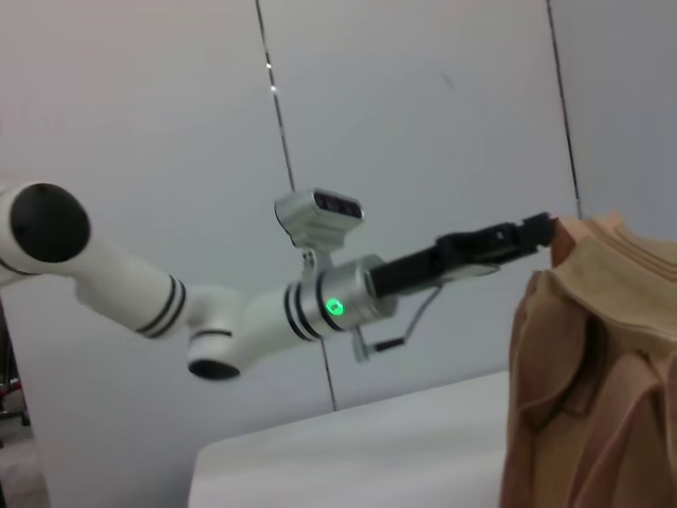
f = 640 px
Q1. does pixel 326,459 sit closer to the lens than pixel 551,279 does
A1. Nope.

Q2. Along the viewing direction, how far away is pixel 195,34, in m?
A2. 0.828 metres.

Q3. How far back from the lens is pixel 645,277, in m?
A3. 0.336 metres.

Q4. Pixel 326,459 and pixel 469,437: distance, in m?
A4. 0.160 metres.

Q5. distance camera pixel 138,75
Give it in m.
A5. 0.819 metres.

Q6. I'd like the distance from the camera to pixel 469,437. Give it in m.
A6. 0.706 metres.

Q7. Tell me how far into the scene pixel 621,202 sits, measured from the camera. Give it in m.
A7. 0.839 metres.

